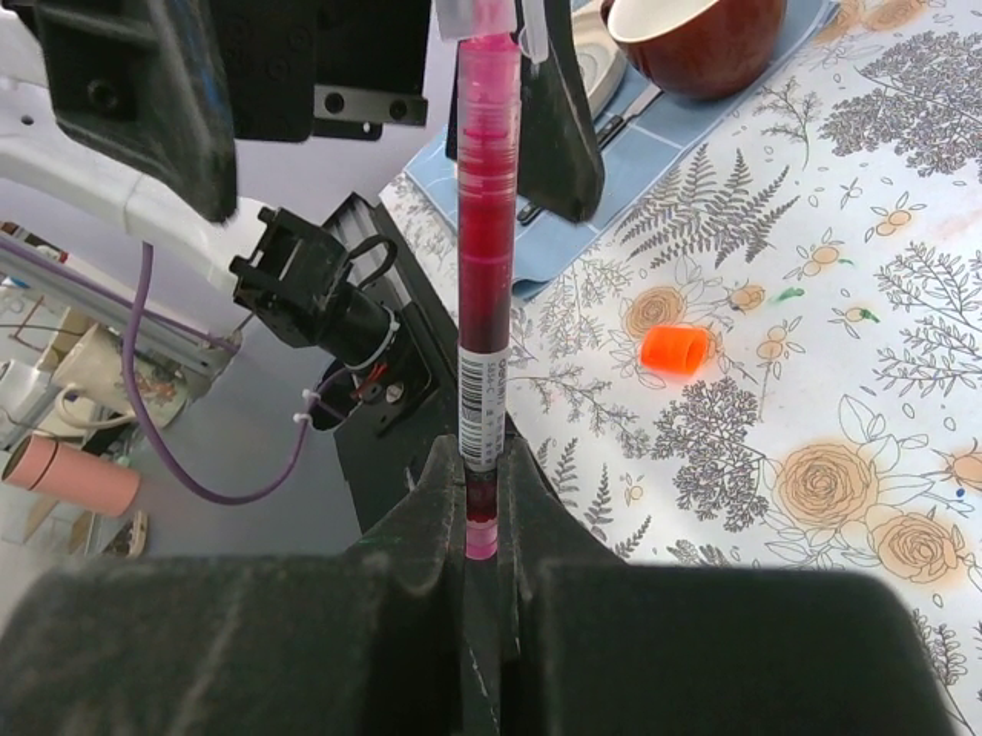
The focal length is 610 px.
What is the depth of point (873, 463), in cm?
25.6
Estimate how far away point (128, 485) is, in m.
0.774
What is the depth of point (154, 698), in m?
0.030
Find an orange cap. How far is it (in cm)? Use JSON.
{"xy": [672, 348], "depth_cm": 33.4}
